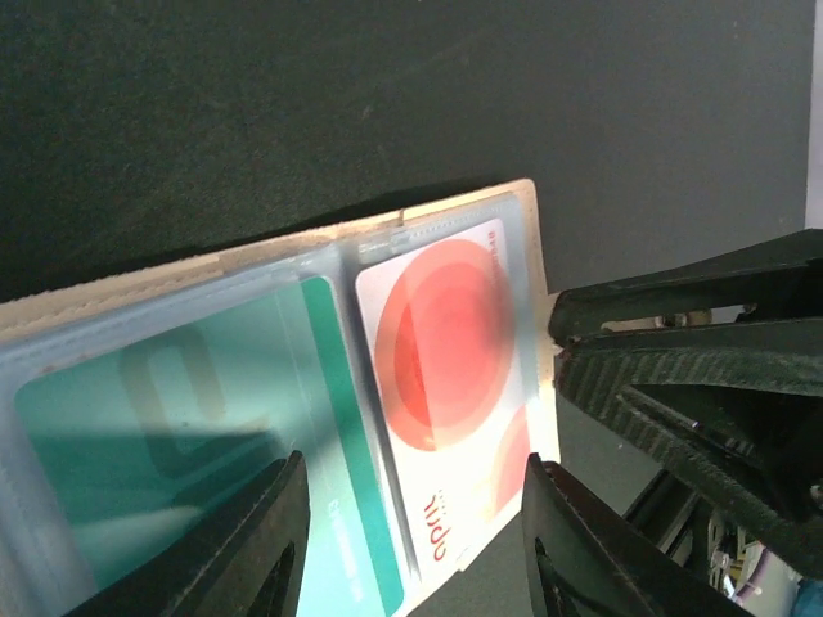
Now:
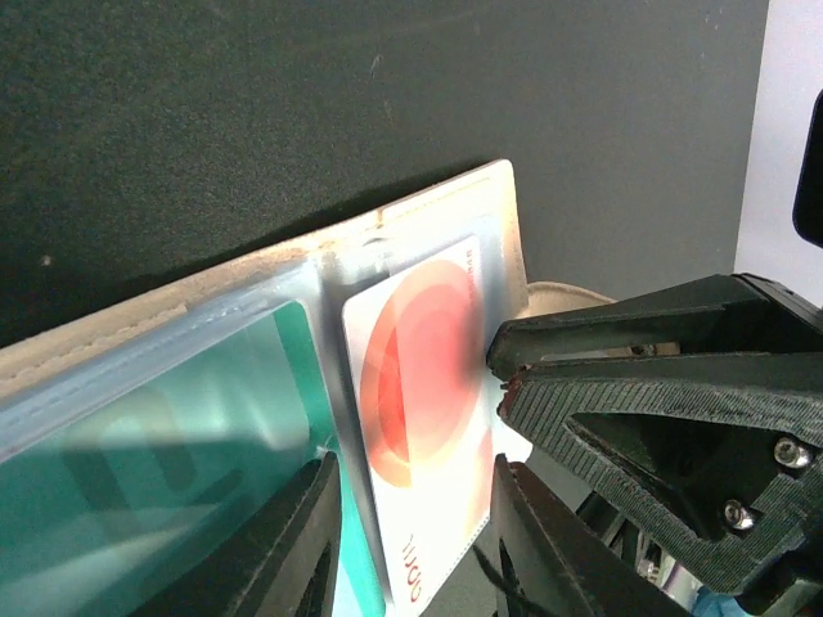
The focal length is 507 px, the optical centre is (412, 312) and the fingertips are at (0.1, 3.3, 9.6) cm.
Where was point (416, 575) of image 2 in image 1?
[439, 535]
